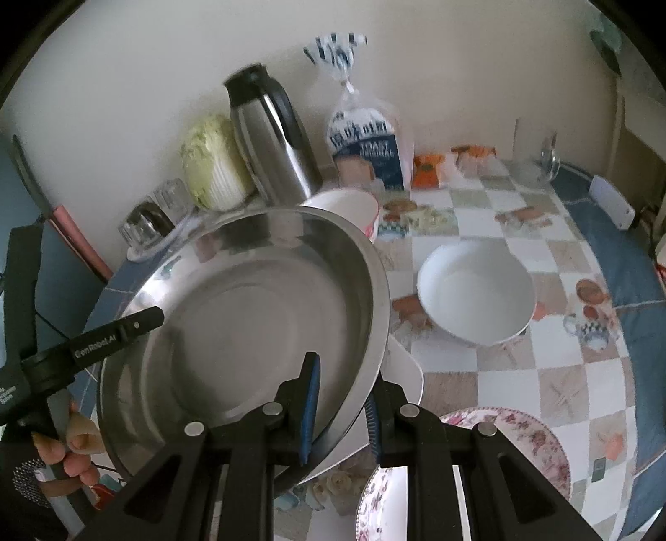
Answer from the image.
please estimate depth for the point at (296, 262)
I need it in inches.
The depth is 7.8 inches.
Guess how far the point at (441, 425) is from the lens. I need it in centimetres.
6.2 centimetres or so.
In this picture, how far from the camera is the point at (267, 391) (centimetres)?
Approximately 13.7 centimetres.
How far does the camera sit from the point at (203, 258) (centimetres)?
It's 22.3 centimetres away.
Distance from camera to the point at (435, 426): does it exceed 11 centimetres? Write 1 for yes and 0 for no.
0
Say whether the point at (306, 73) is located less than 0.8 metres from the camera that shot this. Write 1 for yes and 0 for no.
1
